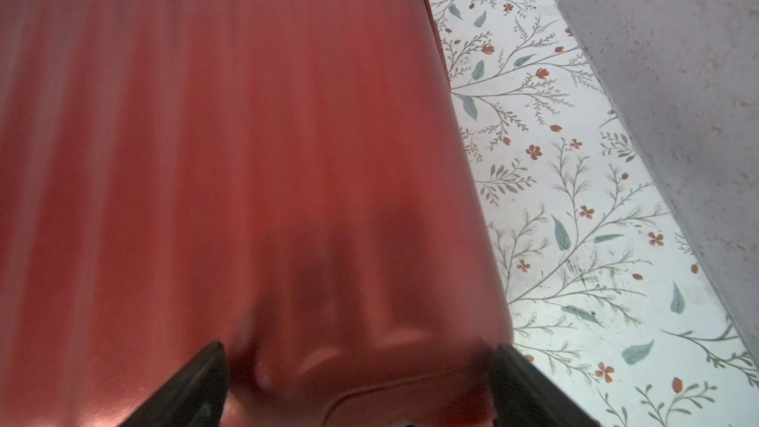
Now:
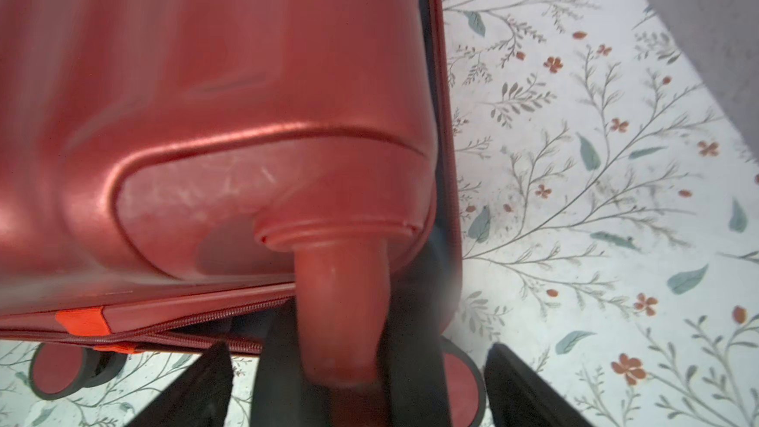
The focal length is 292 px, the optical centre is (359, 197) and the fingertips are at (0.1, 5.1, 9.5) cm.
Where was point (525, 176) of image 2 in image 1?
[508, 251]
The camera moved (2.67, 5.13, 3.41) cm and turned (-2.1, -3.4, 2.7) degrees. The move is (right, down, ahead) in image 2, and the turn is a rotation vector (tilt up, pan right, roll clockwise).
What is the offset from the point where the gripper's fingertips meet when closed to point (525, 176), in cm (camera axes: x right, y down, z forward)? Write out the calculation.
Same point in image 1: (508, 251)
Lens distortion: small, but non-square pixels can throw off triangulation
Depth by eye ≈ 26.5 cm
Right of the camera ≈ 15.1 cm
Down from the camera ≈ -1.7 cm
Offset = (right, down, depth) − fingertips = (15.1, -1.7, 26.5) − (0.1, 5.1, 9.5) = (15.0, -6.8, 17.0) cm
Is that point where the fingertips would close? no
